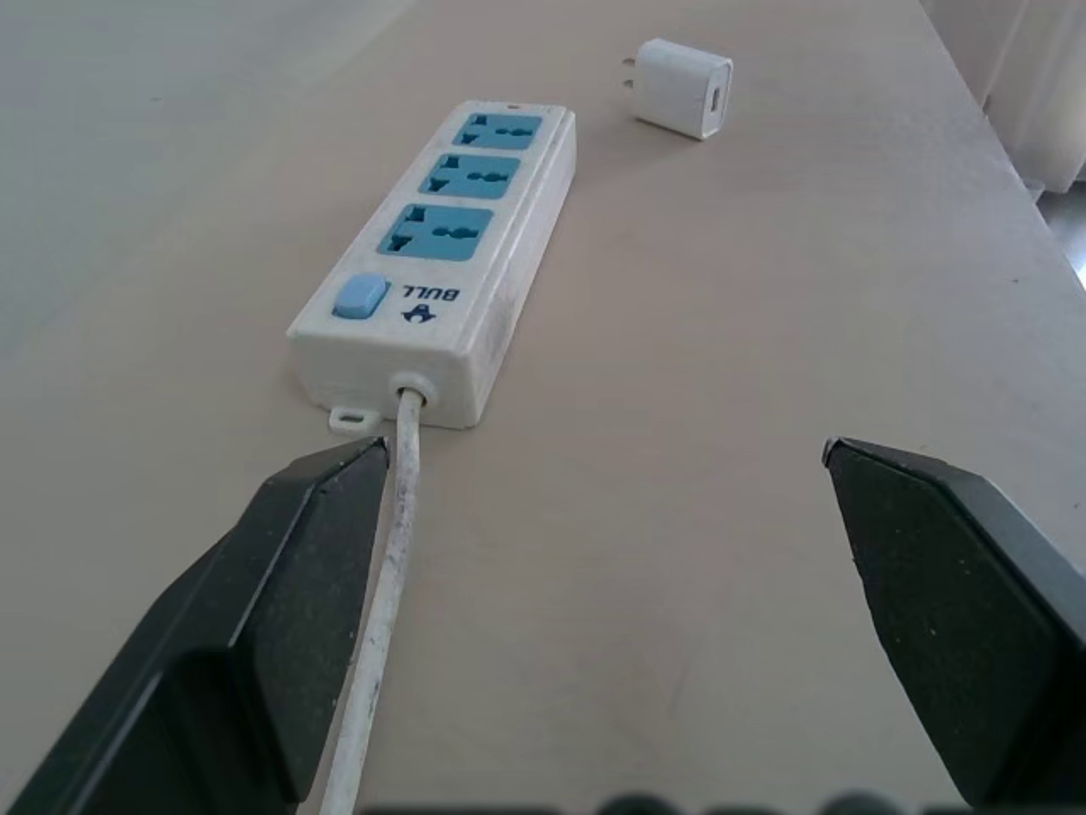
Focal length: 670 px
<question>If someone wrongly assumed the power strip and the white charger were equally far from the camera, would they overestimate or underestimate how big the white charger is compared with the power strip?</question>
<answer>underestimate</answer>
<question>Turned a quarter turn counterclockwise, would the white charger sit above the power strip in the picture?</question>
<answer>yes</answer>
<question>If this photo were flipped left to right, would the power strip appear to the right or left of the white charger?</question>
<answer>right</answer>
